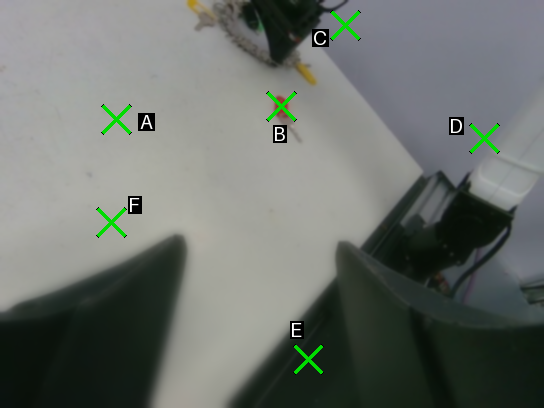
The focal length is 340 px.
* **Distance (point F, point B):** 12 inches
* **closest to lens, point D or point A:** Point A
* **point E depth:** 13 inches
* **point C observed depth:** 28 inches
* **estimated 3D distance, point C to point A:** 22 inches
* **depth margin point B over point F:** 9 inches
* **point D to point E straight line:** 22 inches
